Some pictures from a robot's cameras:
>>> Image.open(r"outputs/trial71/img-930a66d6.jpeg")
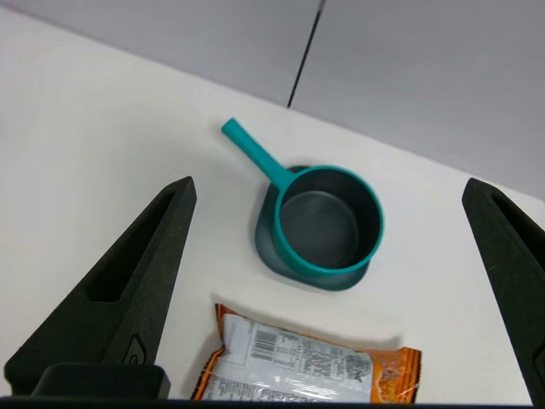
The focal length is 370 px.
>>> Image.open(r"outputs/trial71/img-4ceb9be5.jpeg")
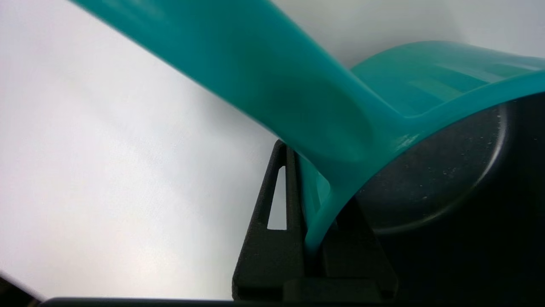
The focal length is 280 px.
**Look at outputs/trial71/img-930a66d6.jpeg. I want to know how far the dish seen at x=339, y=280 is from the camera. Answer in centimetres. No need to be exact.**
37 cm

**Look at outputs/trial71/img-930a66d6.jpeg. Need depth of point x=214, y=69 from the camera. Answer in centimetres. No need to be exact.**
45 cm

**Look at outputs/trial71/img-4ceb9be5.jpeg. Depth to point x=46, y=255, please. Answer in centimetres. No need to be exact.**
20 cm

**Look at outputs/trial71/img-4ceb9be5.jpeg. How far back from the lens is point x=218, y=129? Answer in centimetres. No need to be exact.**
16 cm

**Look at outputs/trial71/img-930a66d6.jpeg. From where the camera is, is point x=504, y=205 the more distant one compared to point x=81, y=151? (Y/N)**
N

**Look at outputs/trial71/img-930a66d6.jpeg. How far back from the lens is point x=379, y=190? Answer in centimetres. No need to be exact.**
46 cm

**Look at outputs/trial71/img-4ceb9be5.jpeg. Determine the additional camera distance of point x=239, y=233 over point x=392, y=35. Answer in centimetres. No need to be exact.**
5 cm

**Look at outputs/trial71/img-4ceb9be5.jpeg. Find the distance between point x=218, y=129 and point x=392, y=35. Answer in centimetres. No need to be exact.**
10 cm

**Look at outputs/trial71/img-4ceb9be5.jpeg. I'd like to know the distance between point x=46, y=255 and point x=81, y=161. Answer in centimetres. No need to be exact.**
9 cm

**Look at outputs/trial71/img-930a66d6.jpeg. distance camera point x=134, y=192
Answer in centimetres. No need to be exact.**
42 cm

